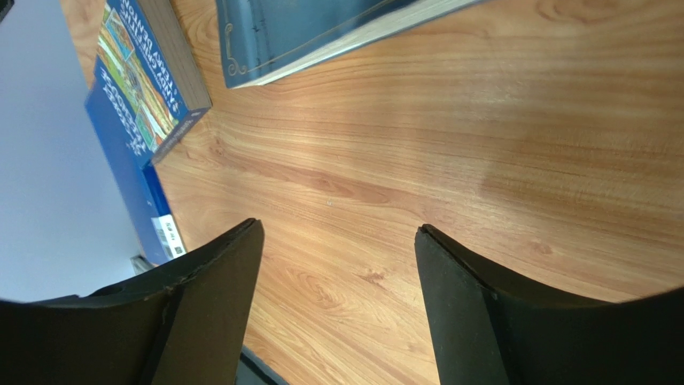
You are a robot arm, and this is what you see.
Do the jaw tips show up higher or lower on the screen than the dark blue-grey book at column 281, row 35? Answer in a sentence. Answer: The jaw tips are lower in the picture.
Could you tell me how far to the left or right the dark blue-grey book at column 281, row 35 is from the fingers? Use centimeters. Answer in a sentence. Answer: Laterally, the dark blue-grey book at column 281, row 35 lies away from the gripper tips by 3.0 cm to the left.
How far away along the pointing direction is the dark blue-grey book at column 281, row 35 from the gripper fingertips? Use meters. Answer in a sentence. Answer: Along the tool axis, the dark blue-grey book at column 281, row 35 sits beyond the tool tip by 0.099 m.
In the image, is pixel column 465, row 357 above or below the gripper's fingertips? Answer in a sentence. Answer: In the image, pixel column 465, row 357 is below the gripper's fingertips.
